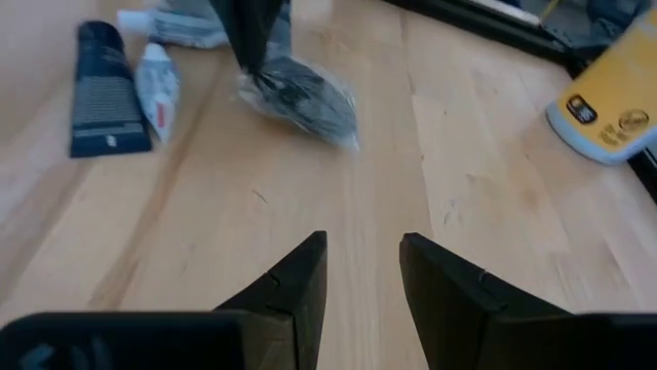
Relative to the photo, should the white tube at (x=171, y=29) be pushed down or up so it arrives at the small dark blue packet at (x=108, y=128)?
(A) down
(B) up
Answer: (A)
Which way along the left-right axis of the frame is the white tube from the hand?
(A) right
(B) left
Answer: (B)
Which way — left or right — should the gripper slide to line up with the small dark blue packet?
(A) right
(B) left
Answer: (B)
